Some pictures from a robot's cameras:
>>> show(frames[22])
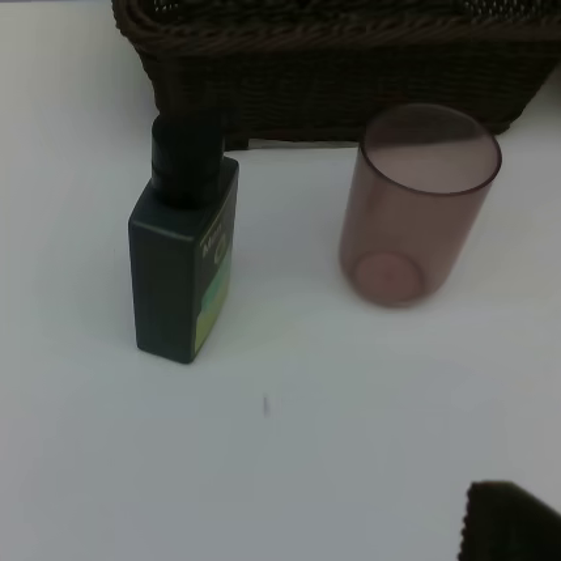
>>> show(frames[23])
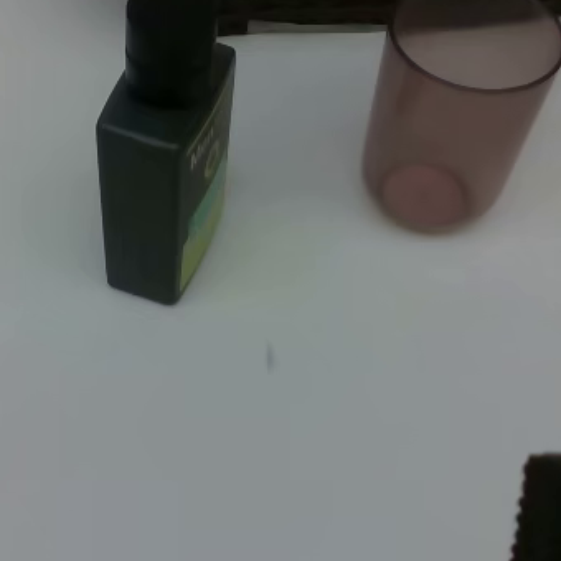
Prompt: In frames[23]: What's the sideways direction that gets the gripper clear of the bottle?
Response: right

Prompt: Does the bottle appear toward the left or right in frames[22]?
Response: left

